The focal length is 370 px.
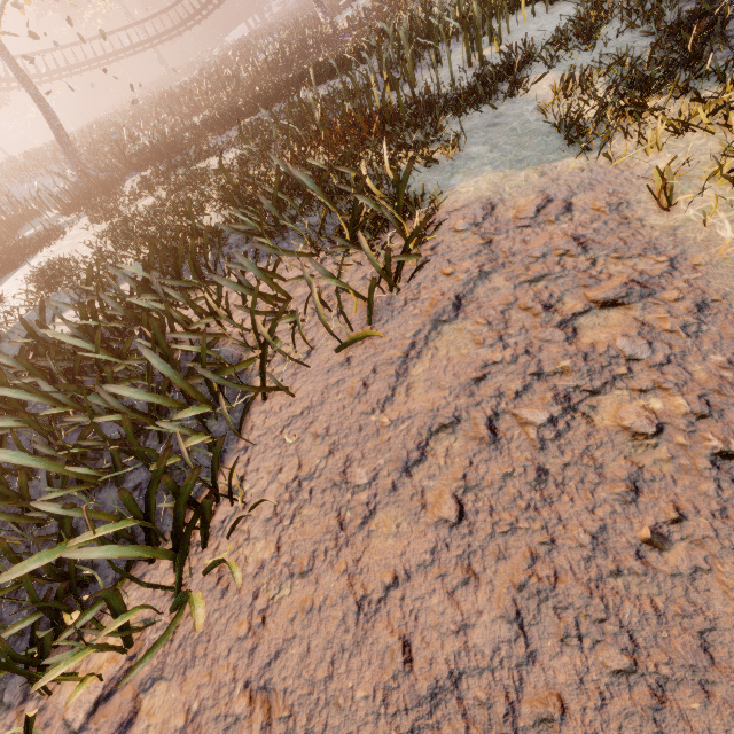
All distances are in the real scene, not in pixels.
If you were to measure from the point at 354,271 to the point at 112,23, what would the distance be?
9680cm

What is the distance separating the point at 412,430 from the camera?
244 centimetres

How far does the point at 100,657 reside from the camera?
2162 mm

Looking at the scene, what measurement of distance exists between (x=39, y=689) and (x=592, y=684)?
292 cm

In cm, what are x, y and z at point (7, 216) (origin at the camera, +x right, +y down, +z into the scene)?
(-1420, -596, 1449)

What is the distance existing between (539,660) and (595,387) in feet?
4.99

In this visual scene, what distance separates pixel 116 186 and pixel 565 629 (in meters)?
19.0

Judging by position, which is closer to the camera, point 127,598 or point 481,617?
point 481,617

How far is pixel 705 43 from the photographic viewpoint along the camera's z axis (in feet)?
15.1

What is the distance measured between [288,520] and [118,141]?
25.4m

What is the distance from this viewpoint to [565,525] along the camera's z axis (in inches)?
71.2

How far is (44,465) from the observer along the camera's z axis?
2826mm

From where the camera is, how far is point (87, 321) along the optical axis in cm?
450

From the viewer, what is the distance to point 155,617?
220 centimetres

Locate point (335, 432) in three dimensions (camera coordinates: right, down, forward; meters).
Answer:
(-0.23, 0.47, 2.63)

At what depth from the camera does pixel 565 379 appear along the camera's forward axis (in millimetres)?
2395

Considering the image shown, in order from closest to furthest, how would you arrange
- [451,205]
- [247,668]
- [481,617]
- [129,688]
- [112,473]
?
[481,617] → [247,668] → [129,688] → [112,473] → [451,205]

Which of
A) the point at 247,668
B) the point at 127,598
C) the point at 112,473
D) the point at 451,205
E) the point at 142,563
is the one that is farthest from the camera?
the point at 451,205

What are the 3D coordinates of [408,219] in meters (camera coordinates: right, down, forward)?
(0.51, -1.80, 4.48)

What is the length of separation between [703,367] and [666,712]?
5.90 ft

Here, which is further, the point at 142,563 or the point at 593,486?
the point at 142,563

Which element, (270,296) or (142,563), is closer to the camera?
(142,563)

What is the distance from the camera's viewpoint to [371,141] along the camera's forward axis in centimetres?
661
